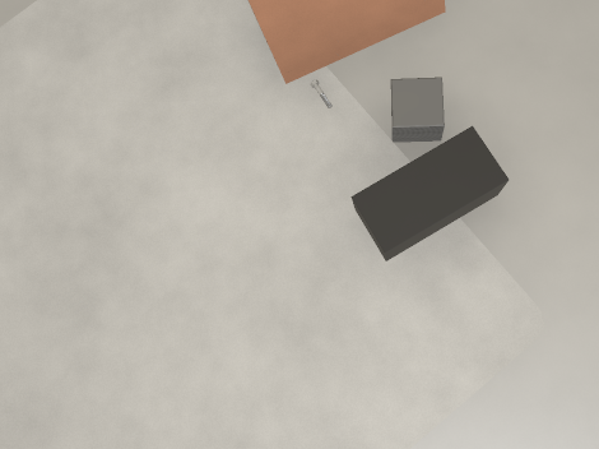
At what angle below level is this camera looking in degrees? 77
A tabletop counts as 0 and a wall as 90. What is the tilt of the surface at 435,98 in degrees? 1
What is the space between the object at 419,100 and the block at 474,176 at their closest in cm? 1.0
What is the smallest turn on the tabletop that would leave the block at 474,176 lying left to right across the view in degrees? 29
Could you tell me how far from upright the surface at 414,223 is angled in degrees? 90
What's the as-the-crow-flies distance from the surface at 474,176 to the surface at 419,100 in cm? 5.5
